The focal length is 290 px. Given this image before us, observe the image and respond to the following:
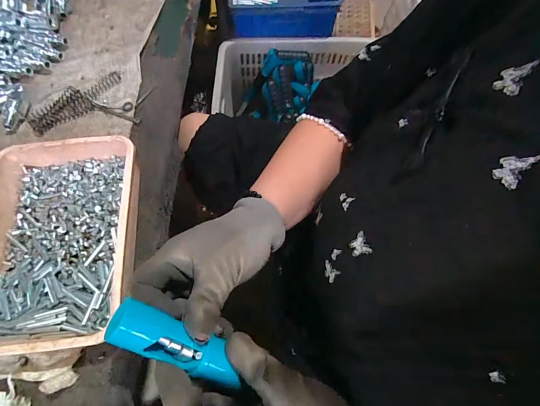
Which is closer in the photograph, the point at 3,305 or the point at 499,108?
the point at 499,108

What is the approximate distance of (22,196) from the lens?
29.4 cm

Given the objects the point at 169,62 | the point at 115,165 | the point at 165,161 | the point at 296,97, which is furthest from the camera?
the point at 296,97

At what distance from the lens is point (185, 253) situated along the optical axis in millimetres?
233

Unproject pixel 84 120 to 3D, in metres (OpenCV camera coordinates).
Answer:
(-0.236, -0.103, 0.361)

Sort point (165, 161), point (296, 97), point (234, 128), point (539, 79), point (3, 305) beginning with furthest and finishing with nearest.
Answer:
point (296, 97) → point (234, 128) → point (165, 161) → point (3, 305) → point (539, 79)

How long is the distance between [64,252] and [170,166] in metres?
0.146

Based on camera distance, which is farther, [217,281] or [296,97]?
[296,97]

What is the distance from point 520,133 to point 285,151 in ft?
0.649

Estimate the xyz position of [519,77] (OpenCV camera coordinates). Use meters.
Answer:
(0.137, -0.069, 0.175)

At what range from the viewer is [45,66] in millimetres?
394

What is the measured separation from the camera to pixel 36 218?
0.288m

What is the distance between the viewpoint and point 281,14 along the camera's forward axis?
806 millimetres

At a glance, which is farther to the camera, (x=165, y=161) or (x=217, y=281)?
(x=165, y=161)

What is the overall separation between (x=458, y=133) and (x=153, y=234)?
275 mm

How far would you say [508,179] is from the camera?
17.3 cm

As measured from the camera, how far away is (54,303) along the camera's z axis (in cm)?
24.2

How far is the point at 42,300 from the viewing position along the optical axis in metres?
0.242

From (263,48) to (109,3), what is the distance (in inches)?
18.93

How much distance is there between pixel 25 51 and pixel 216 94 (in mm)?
610

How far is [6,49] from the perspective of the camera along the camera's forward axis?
39.1cm

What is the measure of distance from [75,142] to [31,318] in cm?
17.1

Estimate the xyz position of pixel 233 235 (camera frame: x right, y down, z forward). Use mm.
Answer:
(-31, 26, 234)
